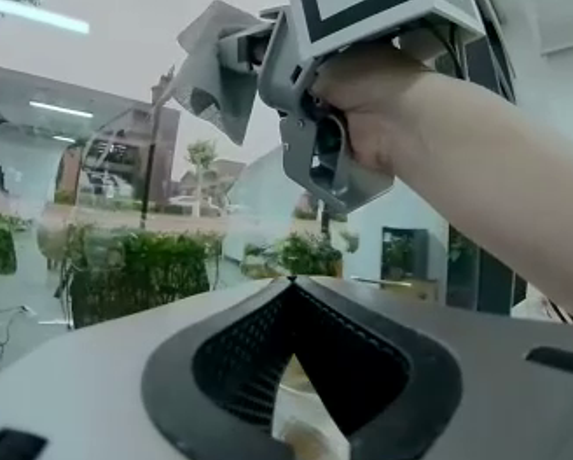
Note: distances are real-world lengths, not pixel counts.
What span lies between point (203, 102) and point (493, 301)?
1.038 meters

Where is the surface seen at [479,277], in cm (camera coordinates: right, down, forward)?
(64.8, 19.5, 81.2)

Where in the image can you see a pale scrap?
[310,443]

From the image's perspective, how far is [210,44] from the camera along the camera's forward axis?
18.6cm

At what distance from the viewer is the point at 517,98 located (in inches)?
48.23

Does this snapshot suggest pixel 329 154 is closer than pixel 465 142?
No

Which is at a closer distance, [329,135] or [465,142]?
[465,142]

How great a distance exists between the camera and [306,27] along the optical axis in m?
0.097

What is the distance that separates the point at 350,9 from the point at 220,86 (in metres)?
0.146

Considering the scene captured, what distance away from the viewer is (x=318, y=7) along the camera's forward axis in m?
0.090

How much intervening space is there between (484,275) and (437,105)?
953 mm

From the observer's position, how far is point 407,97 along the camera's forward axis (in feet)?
0.352

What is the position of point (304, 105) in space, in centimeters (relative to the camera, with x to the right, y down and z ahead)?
(1.0, -6.7, 13.3)

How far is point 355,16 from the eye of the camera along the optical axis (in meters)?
0.084

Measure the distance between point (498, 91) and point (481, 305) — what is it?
0.754m

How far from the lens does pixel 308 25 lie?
0.096 m

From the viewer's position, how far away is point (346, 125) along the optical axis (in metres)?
0.141
